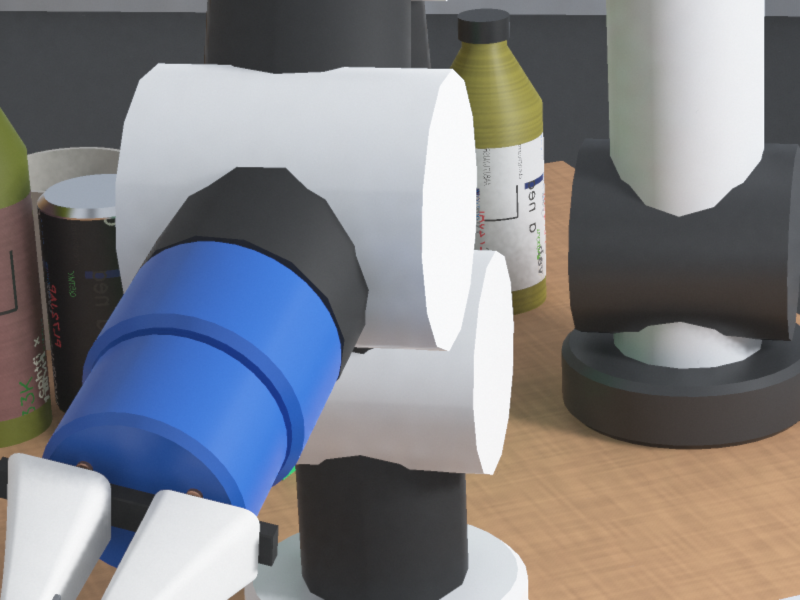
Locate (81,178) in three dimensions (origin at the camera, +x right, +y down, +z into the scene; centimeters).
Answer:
(-17.1, -6.5, 138.3)

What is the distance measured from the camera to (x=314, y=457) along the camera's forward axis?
1074mm

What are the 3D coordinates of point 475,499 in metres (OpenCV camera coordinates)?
(0.037, 0.099, 1.272)

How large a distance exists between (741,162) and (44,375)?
0.384m

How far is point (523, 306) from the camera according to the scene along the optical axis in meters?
1.506

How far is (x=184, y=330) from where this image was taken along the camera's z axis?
0.767 m

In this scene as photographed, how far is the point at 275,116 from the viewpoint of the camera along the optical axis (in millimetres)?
837

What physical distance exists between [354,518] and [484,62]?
454mm

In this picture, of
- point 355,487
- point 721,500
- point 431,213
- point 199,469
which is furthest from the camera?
point 721,500

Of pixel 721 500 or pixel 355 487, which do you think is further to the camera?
pixel 721 500

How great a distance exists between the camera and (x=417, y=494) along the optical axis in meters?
1.076

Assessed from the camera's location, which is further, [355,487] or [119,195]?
[355,487]

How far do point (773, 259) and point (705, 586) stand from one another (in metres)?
0.192

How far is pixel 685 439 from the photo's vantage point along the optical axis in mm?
1311

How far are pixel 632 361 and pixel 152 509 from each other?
25.01 inches

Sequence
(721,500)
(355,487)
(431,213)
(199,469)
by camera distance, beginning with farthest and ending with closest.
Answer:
(721,500)
(355,487)
(431,213)
(199,469)

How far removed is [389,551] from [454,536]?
0.033 metres

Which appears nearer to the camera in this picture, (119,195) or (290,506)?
(119,195)

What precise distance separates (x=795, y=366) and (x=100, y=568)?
0.374 metres

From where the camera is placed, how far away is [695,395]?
51.28 inches

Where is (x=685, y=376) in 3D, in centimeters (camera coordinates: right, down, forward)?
(14.6, 3.9, 131.7)

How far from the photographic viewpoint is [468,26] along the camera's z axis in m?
1.462

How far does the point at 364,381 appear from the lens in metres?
1.043
